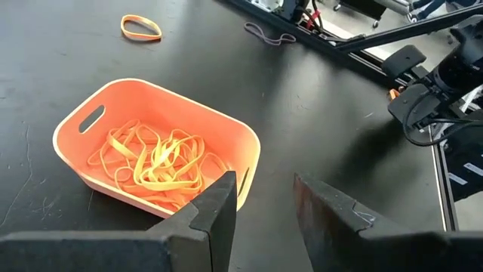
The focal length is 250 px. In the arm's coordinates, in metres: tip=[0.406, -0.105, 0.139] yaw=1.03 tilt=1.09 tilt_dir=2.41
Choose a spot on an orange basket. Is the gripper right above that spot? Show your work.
Orange basket: at (151, 143)
Going straight down, the gripper lands at: (202, 259)
Error right in the picture ≈ -0.065 m
Error up in the picture ≈ 0.097 m
Picture right, in the arm's axes = (cos(yaw), sin(yaw)) = (cos(1.03), sin(1.03)) = (0.515, 0.857)
Picture up, in the arm's axes = (-sin(yaw), cos(yaw)) = (-0.857, 0.515)
Move = error right * picture right + error up * picture up = -0.065 * (0.515, 0.857) + 0.097 * (-0.857, 0.515) = (-0.117, -0.006) m
Target = tip + move = (0.406, -0.105) + (-0.117, -0.006) = (0.289, -0.111) m
Distance to move = sqrt((-0.117)^2 + (-0.006)^2) = 0.117 m
Lined up (within 0.02 m)? 0.117 >= 0.02, so no
